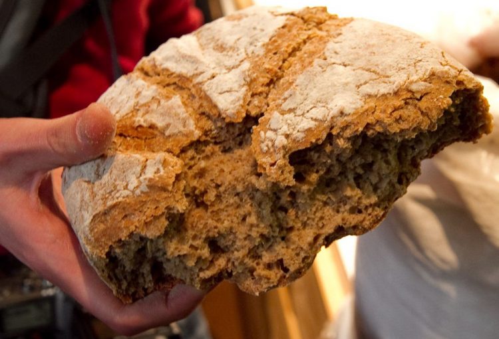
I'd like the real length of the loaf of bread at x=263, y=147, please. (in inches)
8.3 inches
